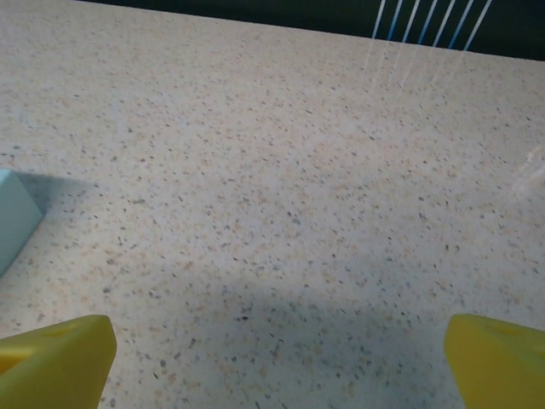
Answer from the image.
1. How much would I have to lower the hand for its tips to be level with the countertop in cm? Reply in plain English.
The tool tip's height over the countertop is 7.5 cm.
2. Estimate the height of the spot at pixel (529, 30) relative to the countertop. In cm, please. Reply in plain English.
The spot at pixel (529, 30) is 2.0 cm above the countertop.
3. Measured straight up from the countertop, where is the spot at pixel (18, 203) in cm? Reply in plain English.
The spot at pixel (18, 203) is 2.3 cm above the countertop.
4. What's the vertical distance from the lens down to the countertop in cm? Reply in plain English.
The camera is 16.9 cm above the countertop.
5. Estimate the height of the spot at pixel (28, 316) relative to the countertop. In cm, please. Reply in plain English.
Relative to the countertop, the height of the spot at pixel (28, 316) is 0.0 cm.
